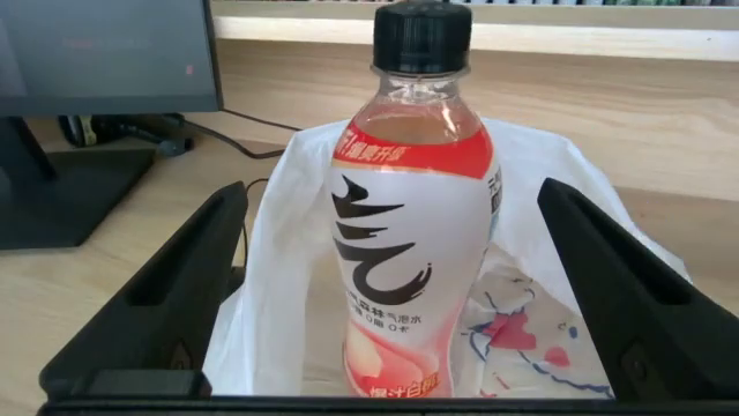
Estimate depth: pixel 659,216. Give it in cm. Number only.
41
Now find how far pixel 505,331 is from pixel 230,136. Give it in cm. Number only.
42
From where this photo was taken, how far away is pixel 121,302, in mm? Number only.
74
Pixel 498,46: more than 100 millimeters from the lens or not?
Yes.
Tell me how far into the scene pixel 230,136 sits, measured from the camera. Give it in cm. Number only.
53
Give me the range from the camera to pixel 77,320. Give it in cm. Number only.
30
